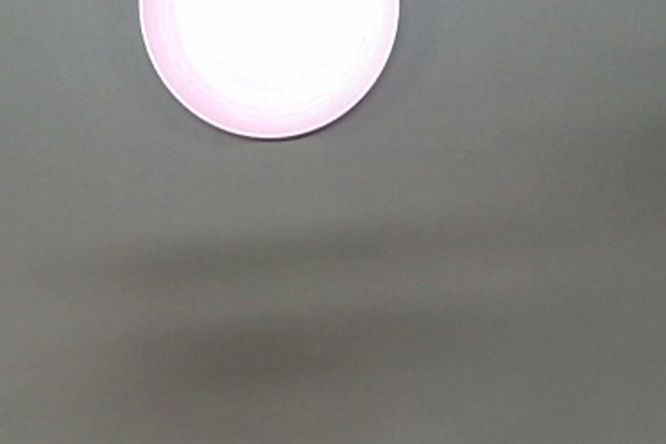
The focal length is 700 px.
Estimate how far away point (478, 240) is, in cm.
57.7
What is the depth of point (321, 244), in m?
0.582
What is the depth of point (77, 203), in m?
0.582
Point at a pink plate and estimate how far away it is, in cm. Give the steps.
Pixel: (269, 2)
Opposite edges: (138, 3), (400, 3)
Span in pixels = 400 − 138 = 262 px
Real span ≈ 19.9 cm
Depth = focal length × real span / span in pixels = 700 × 19.9 / 262 = 53.2 cm
